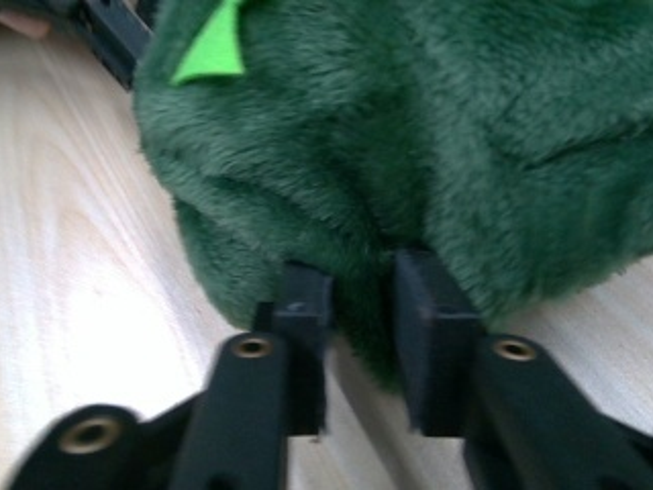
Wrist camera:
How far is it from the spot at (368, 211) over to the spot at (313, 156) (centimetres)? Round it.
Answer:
2 cm
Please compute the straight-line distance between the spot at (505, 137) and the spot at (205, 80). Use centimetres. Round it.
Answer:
7 cm
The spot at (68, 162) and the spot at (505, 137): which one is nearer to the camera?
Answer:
the spot at (505, 137)
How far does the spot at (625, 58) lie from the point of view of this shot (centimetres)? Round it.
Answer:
9 cm
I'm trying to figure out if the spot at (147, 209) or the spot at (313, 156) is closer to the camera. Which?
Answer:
the spot at (313, 156)
